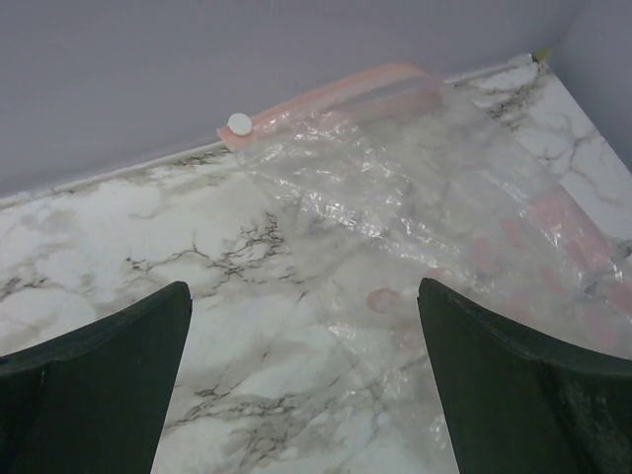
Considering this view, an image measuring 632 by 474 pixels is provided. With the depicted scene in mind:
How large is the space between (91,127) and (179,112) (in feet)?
0.224

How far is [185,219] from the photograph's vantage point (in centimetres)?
32.6

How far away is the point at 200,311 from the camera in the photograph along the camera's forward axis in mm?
299

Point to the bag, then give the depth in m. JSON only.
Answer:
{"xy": [415, 189], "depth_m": 0.350}

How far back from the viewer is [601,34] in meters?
0.387

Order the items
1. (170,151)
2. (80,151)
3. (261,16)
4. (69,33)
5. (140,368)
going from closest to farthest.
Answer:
(140,368), (69,33), (261,16), (80,151), (170,151)

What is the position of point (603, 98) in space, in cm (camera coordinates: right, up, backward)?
(29.7, 14.7, -39.9)

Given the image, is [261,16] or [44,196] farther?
[44,196]

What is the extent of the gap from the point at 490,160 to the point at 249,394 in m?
0.297

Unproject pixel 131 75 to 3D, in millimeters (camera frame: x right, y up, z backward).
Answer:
(-133, 117, -274)

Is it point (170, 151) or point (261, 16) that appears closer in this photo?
point (261, 16)

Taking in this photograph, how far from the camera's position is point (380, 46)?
33.9 cm

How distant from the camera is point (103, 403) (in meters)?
0.091

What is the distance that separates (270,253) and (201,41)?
0.537ft

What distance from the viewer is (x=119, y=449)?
0.099 m

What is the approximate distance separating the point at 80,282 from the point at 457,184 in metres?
0.330

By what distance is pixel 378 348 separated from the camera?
11.64 inches

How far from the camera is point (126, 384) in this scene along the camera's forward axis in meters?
0.102
